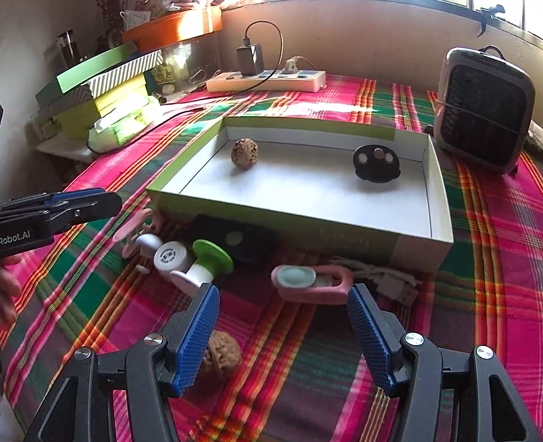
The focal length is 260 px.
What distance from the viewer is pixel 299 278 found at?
0.483 ft

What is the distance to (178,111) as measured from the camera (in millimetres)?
447

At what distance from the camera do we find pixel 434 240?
13.3 cm

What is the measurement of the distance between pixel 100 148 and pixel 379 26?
2.063 ft

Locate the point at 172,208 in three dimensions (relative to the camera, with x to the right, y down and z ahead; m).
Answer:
(-0.085, -0.011, 0.209)

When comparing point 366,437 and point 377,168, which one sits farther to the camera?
point 377,168

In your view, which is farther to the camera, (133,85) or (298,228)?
(133,85)

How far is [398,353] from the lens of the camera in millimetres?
65

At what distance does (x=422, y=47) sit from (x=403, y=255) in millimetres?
542

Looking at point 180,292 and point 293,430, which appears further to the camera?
point 180,292

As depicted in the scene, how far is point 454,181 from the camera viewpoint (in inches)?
8.59

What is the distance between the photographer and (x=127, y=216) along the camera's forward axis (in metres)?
0.245

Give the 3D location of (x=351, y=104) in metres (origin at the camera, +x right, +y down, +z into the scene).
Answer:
(0.128, -0.190, 0.374)

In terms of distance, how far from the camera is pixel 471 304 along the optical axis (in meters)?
0.132

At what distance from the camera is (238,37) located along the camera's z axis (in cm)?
58.3

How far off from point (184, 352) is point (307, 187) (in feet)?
0.614

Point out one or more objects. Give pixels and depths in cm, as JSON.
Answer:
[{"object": "box", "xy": [408, 235], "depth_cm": 13.9}, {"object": "walnut", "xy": [220, 355], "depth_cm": 11.9}]

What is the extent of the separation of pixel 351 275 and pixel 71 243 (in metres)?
0.294
